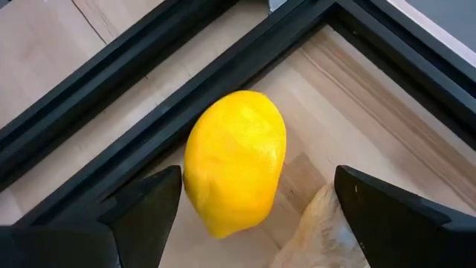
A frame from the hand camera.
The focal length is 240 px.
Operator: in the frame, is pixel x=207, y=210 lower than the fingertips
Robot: yes
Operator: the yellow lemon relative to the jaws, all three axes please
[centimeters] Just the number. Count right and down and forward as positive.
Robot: [-1.2, -1.5, -0.4]
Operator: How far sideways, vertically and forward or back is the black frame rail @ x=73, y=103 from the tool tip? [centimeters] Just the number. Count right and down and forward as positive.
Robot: [-10.7, -2.6, +4.1]
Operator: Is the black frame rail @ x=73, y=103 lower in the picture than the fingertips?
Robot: no
